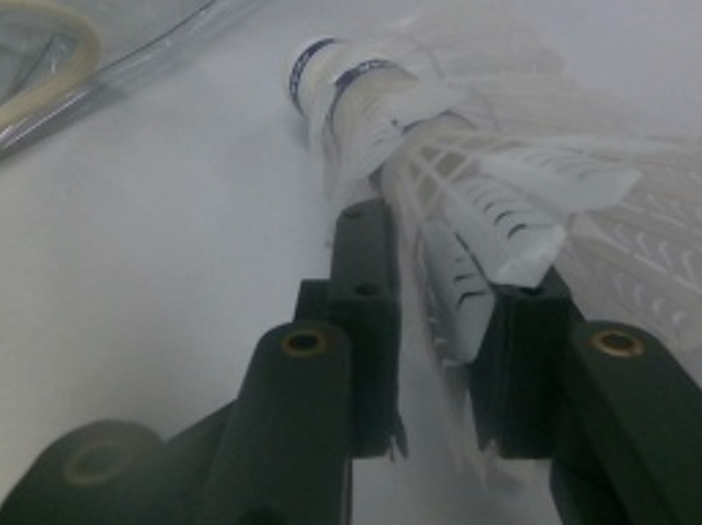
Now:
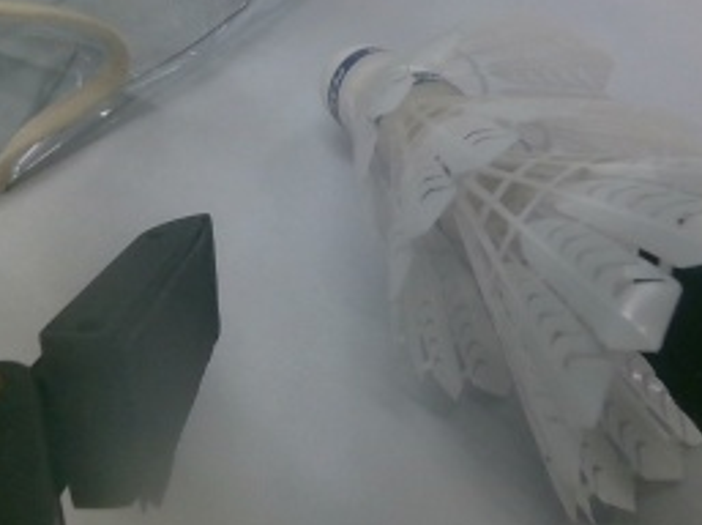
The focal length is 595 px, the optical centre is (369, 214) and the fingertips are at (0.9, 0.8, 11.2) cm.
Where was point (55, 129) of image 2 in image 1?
[28, 114]
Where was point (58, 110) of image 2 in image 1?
[31, 95]
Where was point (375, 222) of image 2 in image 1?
[324, 198]
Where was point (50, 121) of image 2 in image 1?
[23, 106]
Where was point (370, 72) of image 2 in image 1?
[328, 61]
